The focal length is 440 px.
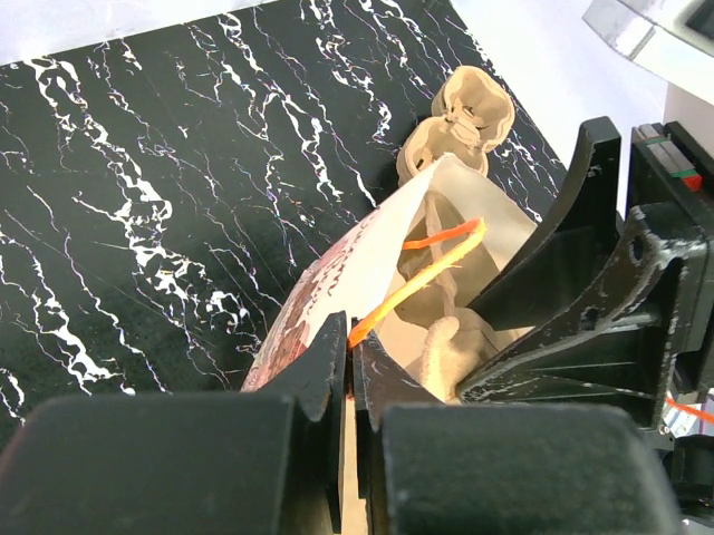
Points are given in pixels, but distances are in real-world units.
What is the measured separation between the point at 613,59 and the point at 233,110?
0.55 metres

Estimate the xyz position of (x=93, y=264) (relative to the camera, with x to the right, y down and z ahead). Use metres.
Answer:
(-0.256, -0.007, 0.416)

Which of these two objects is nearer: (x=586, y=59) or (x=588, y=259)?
(x=588, y=259)

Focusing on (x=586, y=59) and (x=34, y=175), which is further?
(x=586, y=59)

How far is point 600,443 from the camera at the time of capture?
32 mm

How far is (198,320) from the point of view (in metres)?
0.44

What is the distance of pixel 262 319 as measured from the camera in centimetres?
46.1

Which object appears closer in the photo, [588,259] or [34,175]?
[588,259]

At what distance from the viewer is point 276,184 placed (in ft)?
1.67

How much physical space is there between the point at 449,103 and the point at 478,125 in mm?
82

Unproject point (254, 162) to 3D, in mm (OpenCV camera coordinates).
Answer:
(-121, -128, 508)

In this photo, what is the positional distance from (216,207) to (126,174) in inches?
3.78

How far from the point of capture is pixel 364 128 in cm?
58.0

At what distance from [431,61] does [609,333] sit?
60.5 centimetres

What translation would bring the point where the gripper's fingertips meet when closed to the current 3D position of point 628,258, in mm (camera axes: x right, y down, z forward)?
(87, -24, -14)

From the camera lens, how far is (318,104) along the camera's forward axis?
56.3 centimetres

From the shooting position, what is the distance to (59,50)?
460 mm

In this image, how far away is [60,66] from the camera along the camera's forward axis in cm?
45.7

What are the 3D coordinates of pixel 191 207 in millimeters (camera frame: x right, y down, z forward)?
(-180, -69, 466)

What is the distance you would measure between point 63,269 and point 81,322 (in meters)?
0.06

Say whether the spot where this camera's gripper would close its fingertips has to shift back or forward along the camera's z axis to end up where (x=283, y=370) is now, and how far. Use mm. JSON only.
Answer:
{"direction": "back", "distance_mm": 54}

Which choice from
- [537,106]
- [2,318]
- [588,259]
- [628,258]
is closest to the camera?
[628,258]

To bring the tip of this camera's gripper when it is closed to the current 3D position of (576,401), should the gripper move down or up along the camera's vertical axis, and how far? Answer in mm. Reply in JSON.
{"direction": "down", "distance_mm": 39}

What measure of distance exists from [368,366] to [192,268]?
15.36 inches

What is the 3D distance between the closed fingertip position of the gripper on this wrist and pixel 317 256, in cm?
36.0

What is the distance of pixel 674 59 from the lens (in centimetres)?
11.1

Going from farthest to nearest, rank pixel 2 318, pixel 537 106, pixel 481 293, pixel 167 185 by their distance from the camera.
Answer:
pixel 537 106 > pixel 167 185 > pixel 2 318 > pixel 481 293
